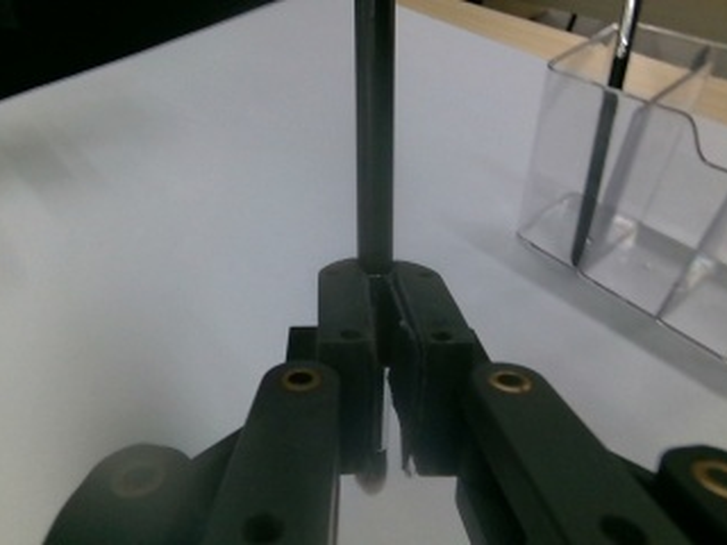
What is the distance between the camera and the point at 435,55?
1.461 feet

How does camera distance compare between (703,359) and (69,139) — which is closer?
(703,359)

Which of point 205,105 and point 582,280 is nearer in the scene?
point 582,280

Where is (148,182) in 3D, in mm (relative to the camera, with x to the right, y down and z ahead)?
(-159, -67, 354)

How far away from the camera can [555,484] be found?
5.3 cm

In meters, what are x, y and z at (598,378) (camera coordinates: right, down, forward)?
(0.103, 0.047, 0.224)

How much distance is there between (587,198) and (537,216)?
1.35 inches

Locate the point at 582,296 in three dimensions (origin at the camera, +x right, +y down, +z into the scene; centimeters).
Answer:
(11.0, 1.2, 25.5)

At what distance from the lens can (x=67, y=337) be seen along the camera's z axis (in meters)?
0.26

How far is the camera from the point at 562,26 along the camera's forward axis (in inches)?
76.05

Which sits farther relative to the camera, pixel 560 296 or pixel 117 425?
pixel 560 296

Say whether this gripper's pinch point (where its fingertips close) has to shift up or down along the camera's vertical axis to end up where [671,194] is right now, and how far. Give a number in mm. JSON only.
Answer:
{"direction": "up", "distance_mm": 40}

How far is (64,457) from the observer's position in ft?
0.71

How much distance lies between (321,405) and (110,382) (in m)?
0.22

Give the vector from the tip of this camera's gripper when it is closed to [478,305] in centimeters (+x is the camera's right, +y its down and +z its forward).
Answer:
(5.7, 0.8, 14.4)

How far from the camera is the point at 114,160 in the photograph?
1.239ft

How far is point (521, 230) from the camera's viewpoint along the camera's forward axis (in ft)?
0.93

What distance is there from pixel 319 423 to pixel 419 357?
0.02m

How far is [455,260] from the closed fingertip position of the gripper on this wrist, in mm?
174

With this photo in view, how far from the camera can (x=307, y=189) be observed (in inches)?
13.08

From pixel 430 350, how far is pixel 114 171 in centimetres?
36.4

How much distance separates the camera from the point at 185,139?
389 mm

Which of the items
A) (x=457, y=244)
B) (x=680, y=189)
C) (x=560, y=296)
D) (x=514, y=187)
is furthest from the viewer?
(x=514, y=187)

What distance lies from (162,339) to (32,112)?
13.30 inches

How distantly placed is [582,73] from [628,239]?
3.10 inches

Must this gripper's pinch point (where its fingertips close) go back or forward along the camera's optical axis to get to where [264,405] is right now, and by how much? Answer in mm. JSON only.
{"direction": "back", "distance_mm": 47}

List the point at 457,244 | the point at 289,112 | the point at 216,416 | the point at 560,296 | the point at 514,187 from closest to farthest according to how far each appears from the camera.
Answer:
the point at 216,416 → the point at 560,296 → the point at 457,244 → the point at 514,187 → the point at 289,112
